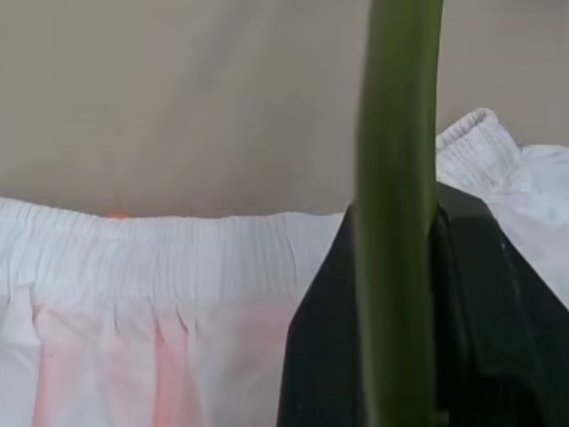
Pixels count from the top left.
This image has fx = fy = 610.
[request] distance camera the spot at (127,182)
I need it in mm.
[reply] approximately 244mm
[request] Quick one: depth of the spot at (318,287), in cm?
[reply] approximately 7.6cm
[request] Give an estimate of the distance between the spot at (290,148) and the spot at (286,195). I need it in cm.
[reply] approximately 2.1cm
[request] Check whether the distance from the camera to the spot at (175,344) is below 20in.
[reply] yes
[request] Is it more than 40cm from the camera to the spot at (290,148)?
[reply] no
